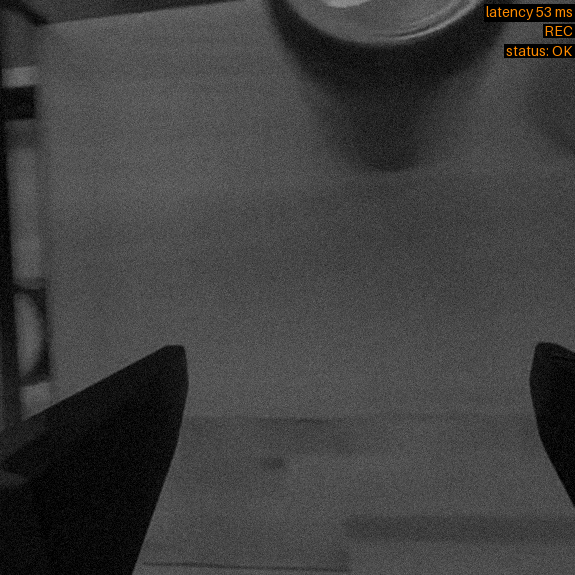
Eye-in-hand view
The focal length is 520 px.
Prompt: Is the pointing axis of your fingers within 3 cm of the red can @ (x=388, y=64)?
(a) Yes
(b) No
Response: (b) No

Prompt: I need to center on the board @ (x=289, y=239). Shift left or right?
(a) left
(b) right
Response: (a) left

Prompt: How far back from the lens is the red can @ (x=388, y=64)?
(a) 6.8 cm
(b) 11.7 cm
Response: (b) 11.7 cm

